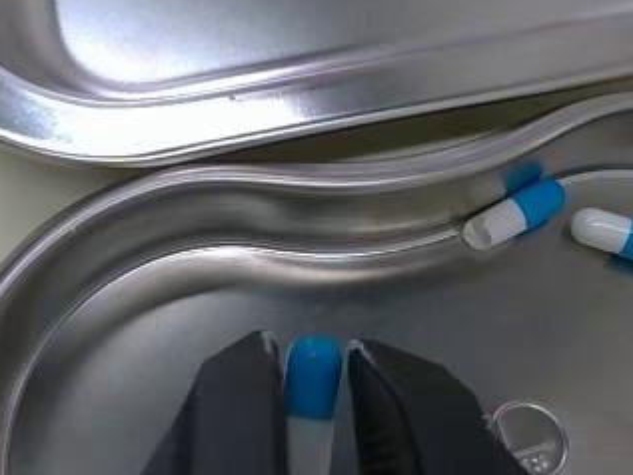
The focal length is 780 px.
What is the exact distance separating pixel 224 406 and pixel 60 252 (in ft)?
0.203

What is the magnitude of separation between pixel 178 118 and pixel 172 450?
7.7 cm

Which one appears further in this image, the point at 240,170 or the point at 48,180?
the point at 48,180

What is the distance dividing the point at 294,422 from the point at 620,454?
0.064 metres

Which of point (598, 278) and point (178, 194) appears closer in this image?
point (178, 194)

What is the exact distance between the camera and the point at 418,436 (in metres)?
0.077

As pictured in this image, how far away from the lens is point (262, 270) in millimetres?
151

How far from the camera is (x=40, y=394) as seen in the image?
5.32 inches

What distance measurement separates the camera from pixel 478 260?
0.157 m

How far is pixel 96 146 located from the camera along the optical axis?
0.137 meters

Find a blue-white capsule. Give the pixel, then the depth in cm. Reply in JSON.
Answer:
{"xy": [312, 390], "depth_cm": 12.4}

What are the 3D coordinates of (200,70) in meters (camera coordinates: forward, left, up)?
(0.176, 0.026, 0.037)

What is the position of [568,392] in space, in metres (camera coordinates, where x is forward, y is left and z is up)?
(0.149, -0.047, -0.029)

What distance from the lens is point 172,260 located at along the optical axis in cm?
14.8

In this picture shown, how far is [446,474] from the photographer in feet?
0.235

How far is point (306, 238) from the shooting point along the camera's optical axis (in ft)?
0.496

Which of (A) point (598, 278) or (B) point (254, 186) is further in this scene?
(A) point (598, 278)
